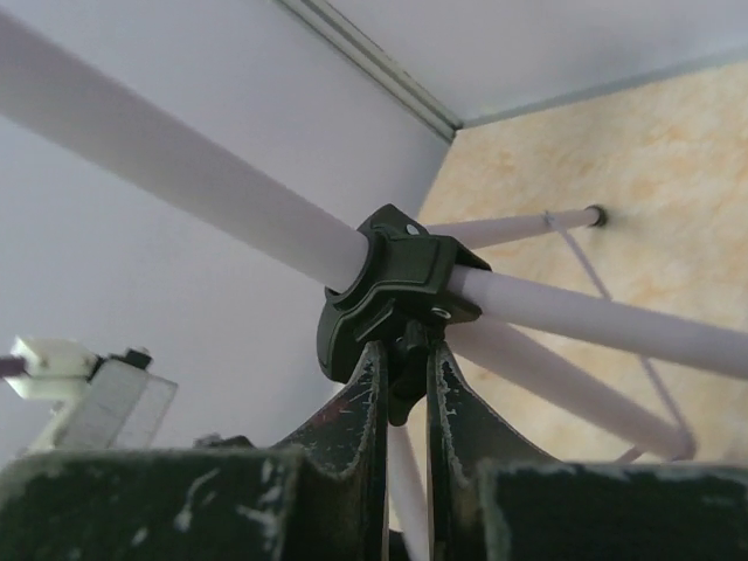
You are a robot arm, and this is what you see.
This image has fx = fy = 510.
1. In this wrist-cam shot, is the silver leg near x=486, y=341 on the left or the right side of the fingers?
right
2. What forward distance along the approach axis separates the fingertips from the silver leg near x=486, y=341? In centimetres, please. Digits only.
1
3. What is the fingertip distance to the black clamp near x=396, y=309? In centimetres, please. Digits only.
2
